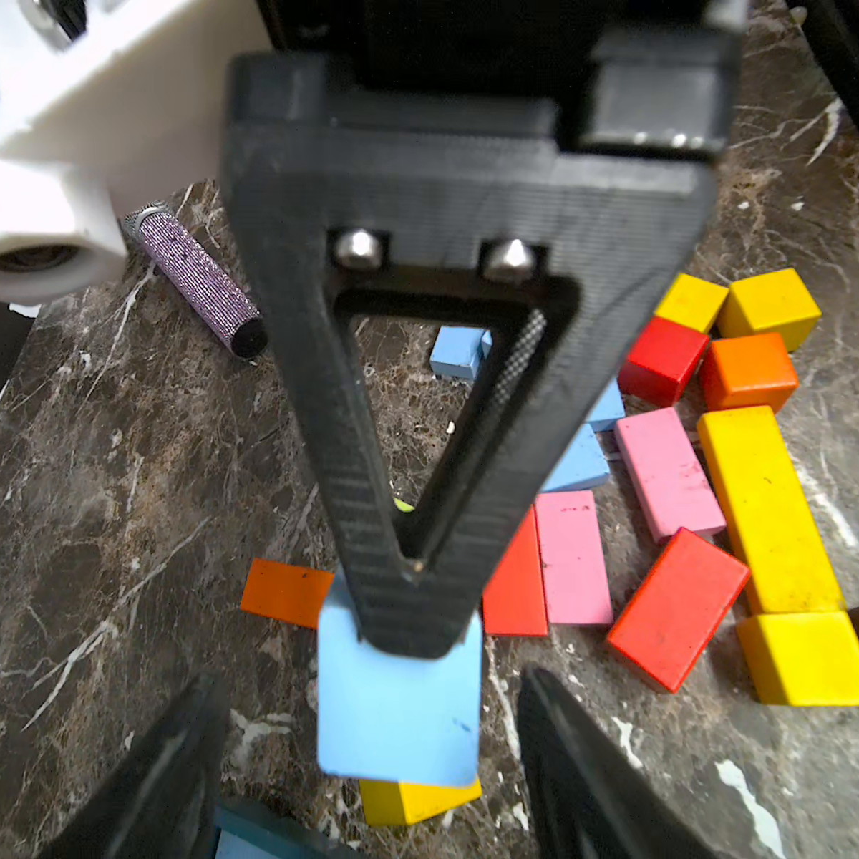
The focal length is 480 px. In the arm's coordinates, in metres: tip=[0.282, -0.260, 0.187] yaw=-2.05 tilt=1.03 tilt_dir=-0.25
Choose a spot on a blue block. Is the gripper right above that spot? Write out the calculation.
Blue block: pixel (397, 705)
Spot straight below the gripper: (364, 688)
Offset right in the image ≈ 0.008 m
Offset up in the image ≈ -0.003 m
Image right, in the arm's axes = (cos(yaw), sin(yaw)) = (cos(-2.05), sin(-2.05)) = (-0.461, -0.887)
Image up, in the arm's axes = (-sin(yaw), cos(yaw)) = (0.887, -0.461)
Move = offset right · image right + offset up · image up = 0.008 · (-0.461, -0.887) + (-0.003) · (0.887, -0.461) = (-0.006, -0.006) m
Target = tip + move = (0.282, -0.260) + (-0.006, -0.006) = (0.276, -0.266) m
Distance to move = √((-0.006)² + (-0.006)²) = 0.008 m
Lined up (within 0.02 m)? 0.008 < 0.02, so yes
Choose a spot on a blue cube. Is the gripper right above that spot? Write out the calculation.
Blue cube: pixel (454, 359)
Spot straight below the gripper: (364, 688)
Offset right in the image ≈ 0.004 m
Offset up in the image ≈ 0.180 m
Image right, in the arm's axes = (cos(yaw), sin(yaw)) = (cos(-2.05), sin(-2.05)) = (-0.461, -0.887)
Image up, in the arm's axes = (-sin(yaw), cos(yaw)) = (0.887, -0.461)
Move = offset right · image right + offset up · image up = 0.004 · (-0.461, -0.887) + 0.180 · (0.887, -0.461) = (0.158, -0.087) m
Target = tip + move = (0.282, -0.260) + (0.158, -0.087) = (0.440, -0.347) m
Distance to move = √(0.158² + (-0.087)²) = 0.180 m
Lined up (within 0.02 m)? 0.180 ≥ 0.02, so no
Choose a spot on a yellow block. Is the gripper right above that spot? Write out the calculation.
Yellow block: pixel (774, 535)
Spot straight below the gripper: (364, 688)
Offset right in the image ≈ 0.134 m
Offset up in the image ≈ 0.061 m
Image right, in the arm's axes = (cos(yaw), sin(yaw)) = (cos(-2.05), sin(-2.05)) = (-0.461, -0.887)
Image up, in the arm's axes = (-sin(yaw), cos(yaw)) = (0.887, -0.461)
Move = offset right · image right + offset up · image up = 0.134 · (-0.461, -0.887) + 0.061 · (0.887, -0.461) = (-0.008, -0.147) m
Target = tip + move = (0.282, -0.260) + (-0.008, -0.147) = (0.274, -0.407) m
Distance to move = √((-0.008)² + (-0.147)²) = 0.147 m
Lined up (within 0.02 m)? 0.147 ≥ 0.02, so no
